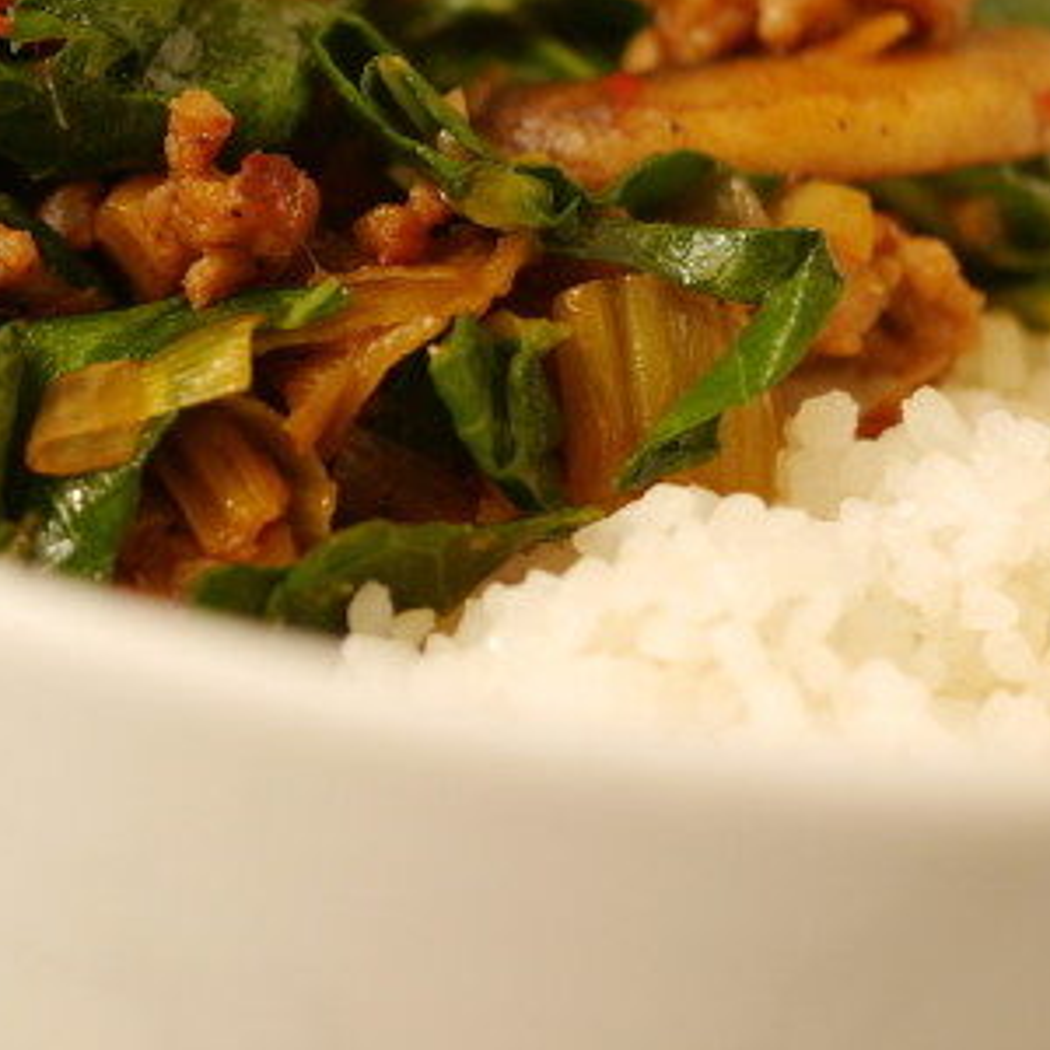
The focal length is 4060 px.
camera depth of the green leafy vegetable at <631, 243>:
12.5 inches.
